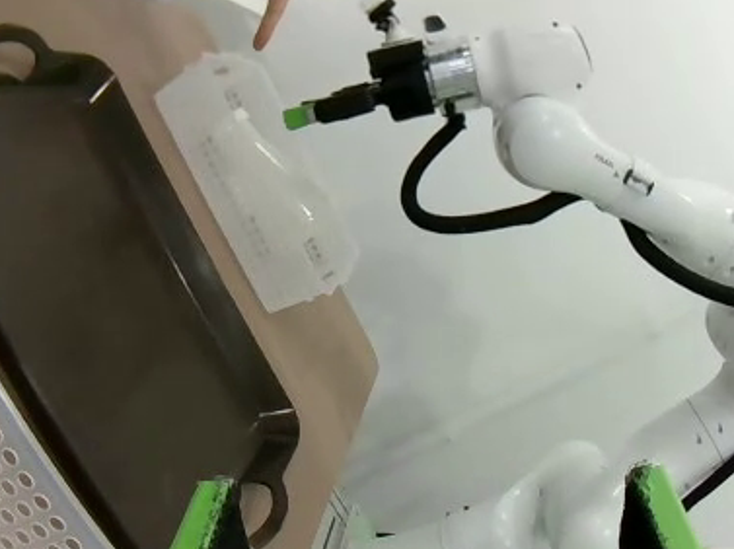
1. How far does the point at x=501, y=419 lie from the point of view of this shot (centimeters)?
Around 163.4 cm
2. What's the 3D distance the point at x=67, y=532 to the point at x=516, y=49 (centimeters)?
Around 61.6 cm
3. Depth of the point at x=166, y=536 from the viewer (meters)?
Around 0.418 m
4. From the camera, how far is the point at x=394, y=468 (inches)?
Around 67.1 in
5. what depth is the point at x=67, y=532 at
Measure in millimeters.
Around 276 mm
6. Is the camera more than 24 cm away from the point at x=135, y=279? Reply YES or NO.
YES
